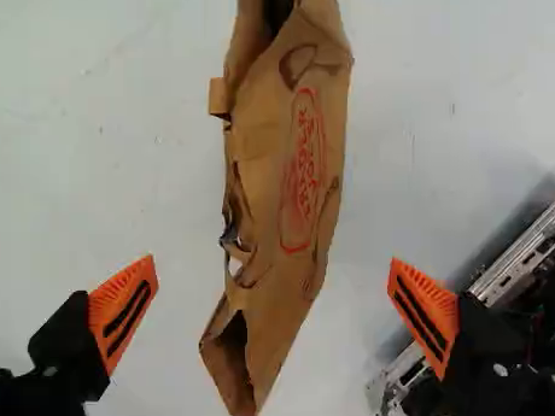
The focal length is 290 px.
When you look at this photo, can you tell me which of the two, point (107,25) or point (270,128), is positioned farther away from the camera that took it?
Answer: point (107,25)
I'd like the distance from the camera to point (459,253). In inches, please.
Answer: around 22 inches
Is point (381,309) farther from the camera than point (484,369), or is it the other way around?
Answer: point (381,309)
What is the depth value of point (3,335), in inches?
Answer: around 25 inches
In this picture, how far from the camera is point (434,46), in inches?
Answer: around 17 inches
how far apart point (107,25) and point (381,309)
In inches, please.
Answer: around 28 inches
